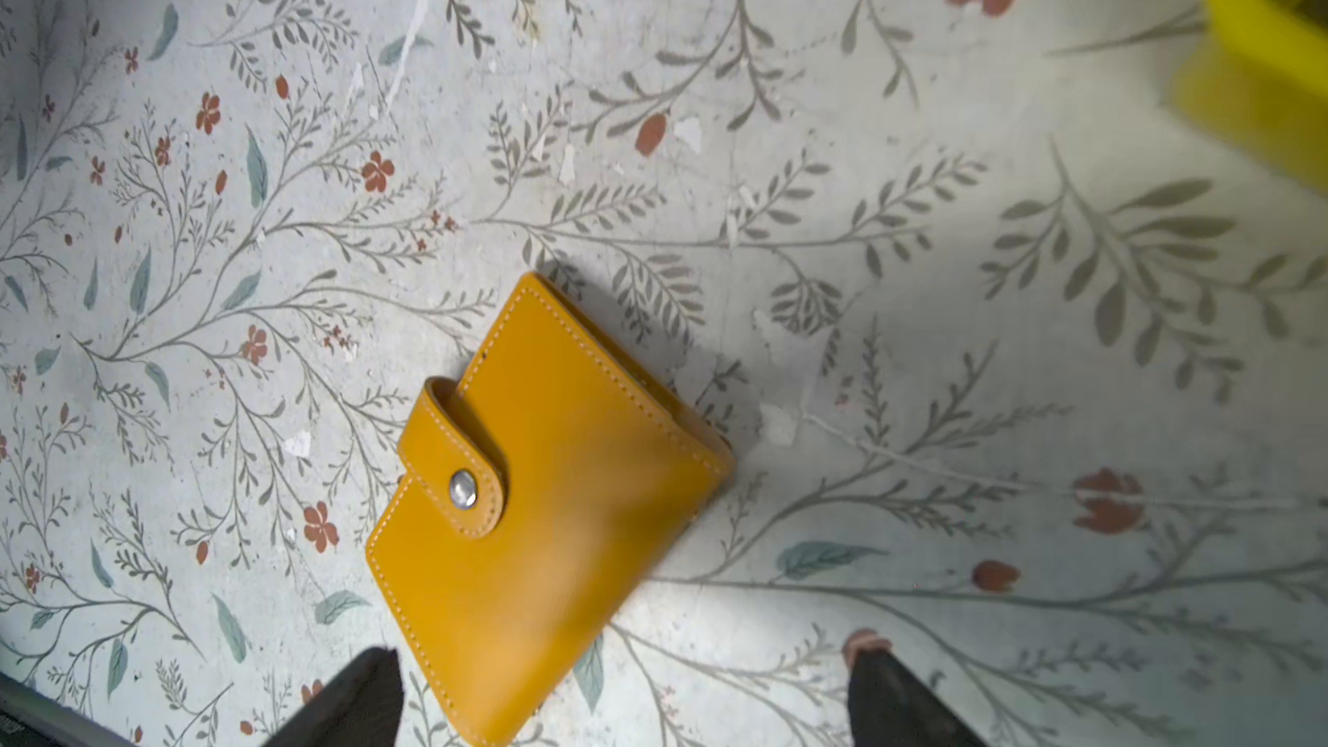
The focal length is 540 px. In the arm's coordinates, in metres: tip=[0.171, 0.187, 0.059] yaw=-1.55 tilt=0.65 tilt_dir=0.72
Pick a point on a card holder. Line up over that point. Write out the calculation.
Card holder: at (550, 500)
Going straight down, the gripper lands at: (710, 579)
Gap right in the image ≈ -0.036 m
Gap up in the image ≈ 0.020 m
Image right, in the arm's axes = (cos(yaw), sin(yaw)) = (cos(-1.55), sin(-1.55)) = (0.021, -1.000)
Image up, in the arm's axes = (-sin(yaw), cos(yaw)) = (1.000, 0.021)
Move = gap right × image right + gap up × image up = -0.036 × (0.021, -1.000) + 0.020 × (1.000, 0.021) = (0.019, 0.036) m
Target = tip + move = (0.171, 0.187) + (0.019, 0.036) = (0.190, 0.223) m
Distance to move = √(0.019² + 0.036²) = 0.041 m
Lined up before moving (within 0.02 m)? 0.041 ≥ 0.02, so no
